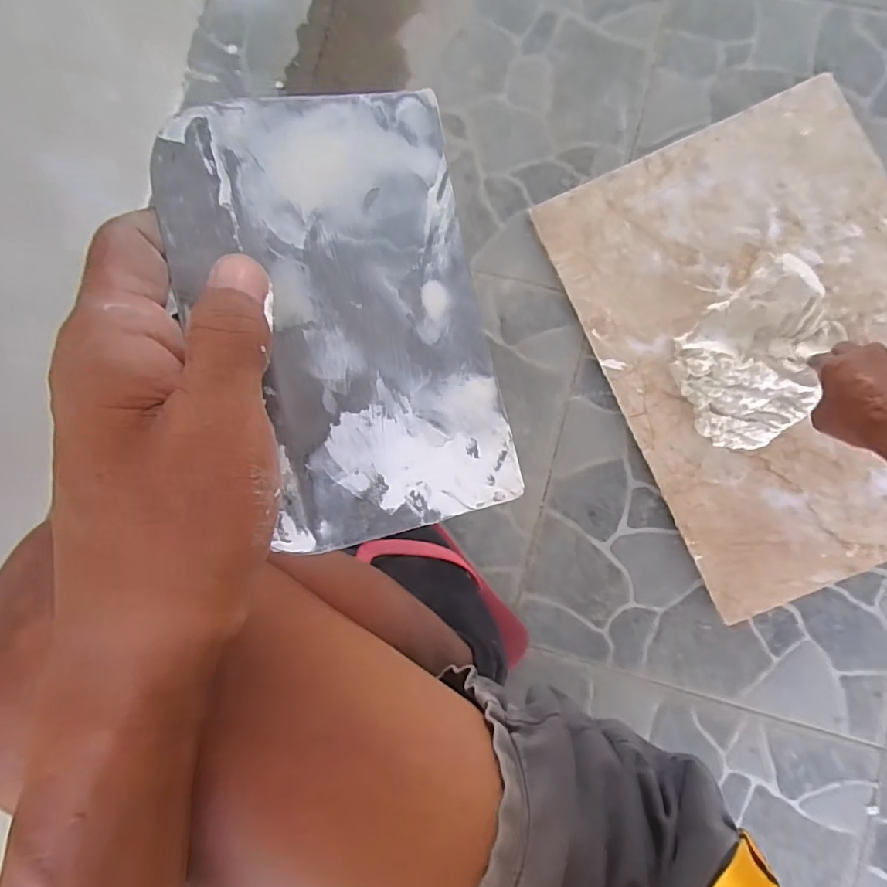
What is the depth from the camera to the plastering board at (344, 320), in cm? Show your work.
Edges: (280, 95), (382, 536)
Actual size across the line of sight ≈ 14.8 cm
Size in the image = √((382 − 280)² + (536 − 95)²) = 453 px
Focal length ≈ 560 px
Distance = focal length × actual size ÷ size in the image = 560 × 14.8 ÷ 453 = 18.3 cm
